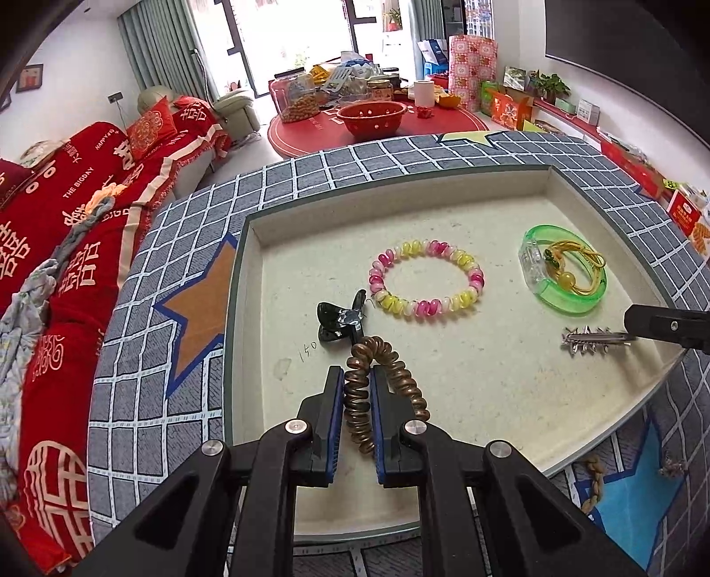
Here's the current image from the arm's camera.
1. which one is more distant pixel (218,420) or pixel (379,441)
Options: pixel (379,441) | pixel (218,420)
pixel (218,420)
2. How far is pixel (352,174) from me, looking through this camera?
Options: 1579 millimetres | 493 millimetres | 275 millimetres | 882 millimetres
275 millimetres
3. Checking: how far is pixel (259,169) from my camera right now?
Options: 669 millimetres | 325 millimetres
325 millimetres
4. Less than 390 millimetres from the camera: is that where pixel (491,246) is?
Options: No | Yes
Yes
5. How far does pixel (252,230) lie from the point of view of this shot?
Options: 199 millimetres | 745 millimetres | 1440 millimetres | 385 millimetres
199 millimetres
